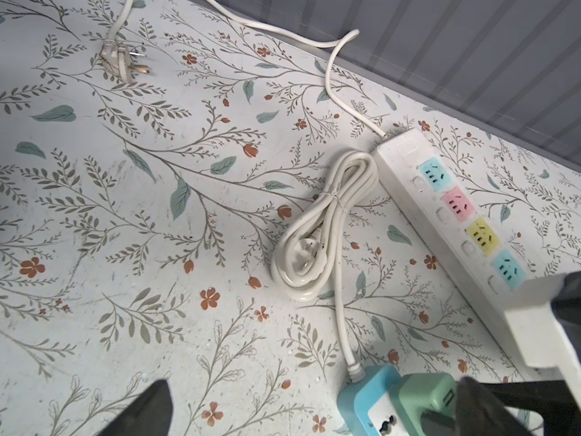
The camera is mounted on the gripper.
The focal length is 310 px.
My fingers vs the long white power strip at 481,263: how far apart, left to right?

Right by 0.182 m

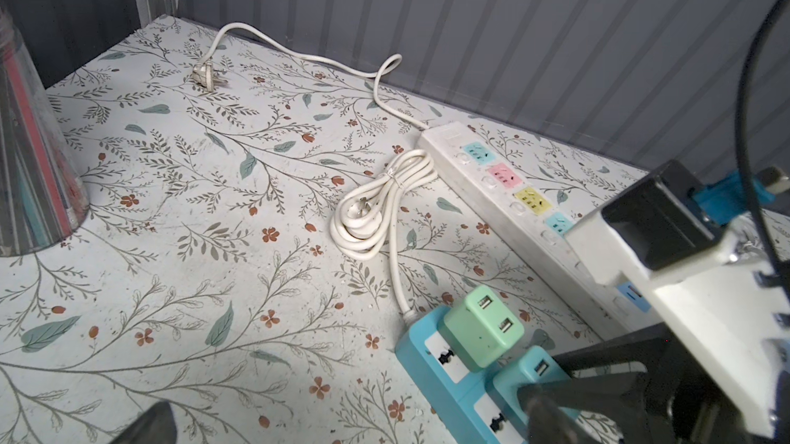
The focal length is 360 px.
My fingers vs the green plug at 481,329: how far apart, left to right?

Right by 0.087 m

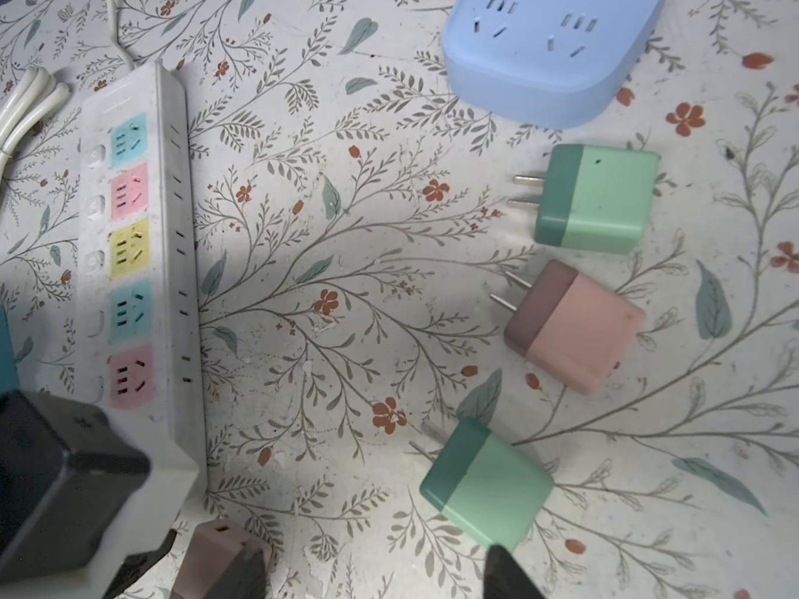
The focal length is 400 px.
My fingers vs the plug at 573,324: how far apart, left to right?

Right by 0.090 m

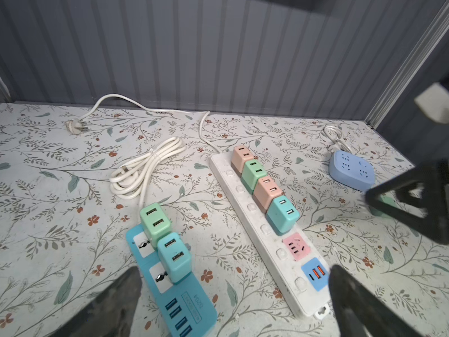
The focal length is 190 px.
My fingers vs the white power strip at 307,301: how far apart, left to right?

Right by 0.097 m

